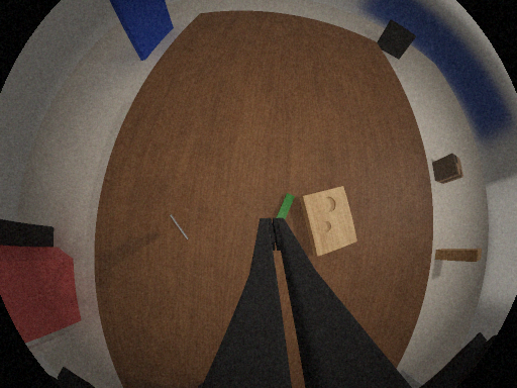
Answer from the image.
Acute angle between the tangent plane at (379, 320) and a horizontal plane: 0 deg
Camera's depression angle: 79 deg
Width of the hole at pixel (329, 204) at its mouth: 1 in
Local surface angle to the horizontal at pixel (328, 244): 0 deg
